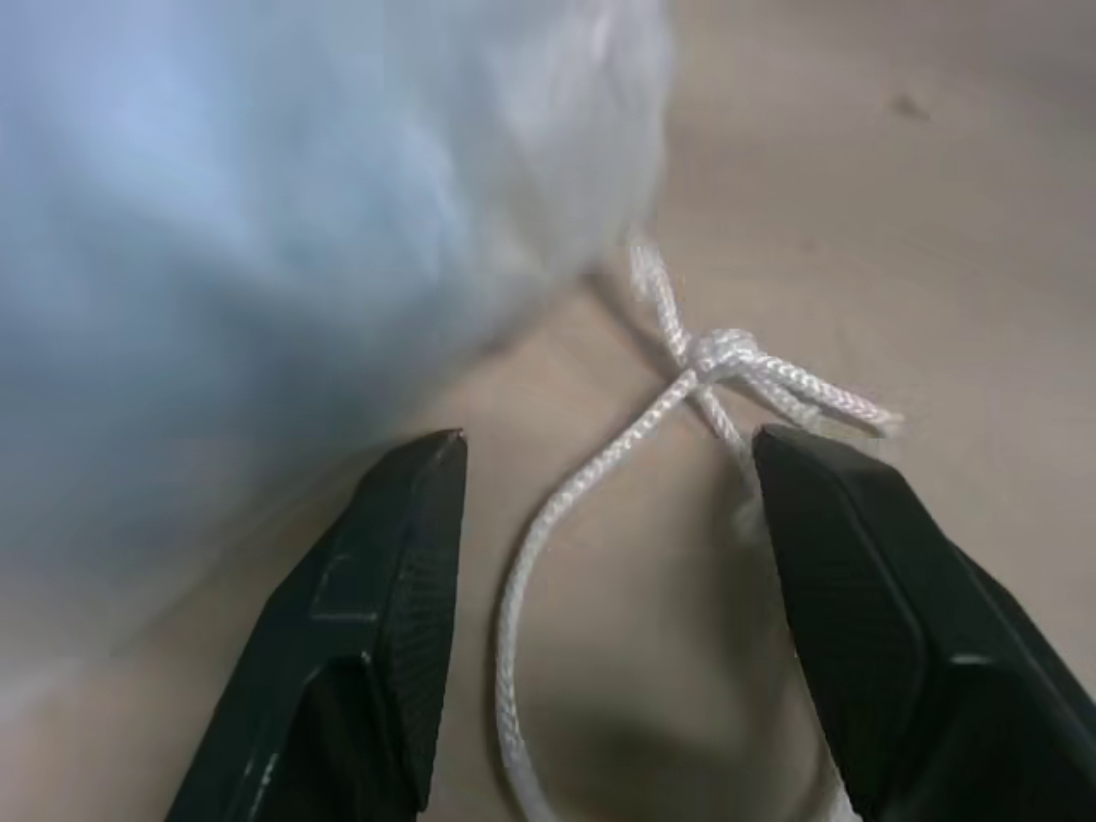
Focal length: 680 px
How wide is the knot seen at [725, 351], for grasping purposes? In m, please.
0.011 metres
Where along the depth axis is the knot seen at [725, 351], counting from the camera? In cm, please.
10.8 centimetres
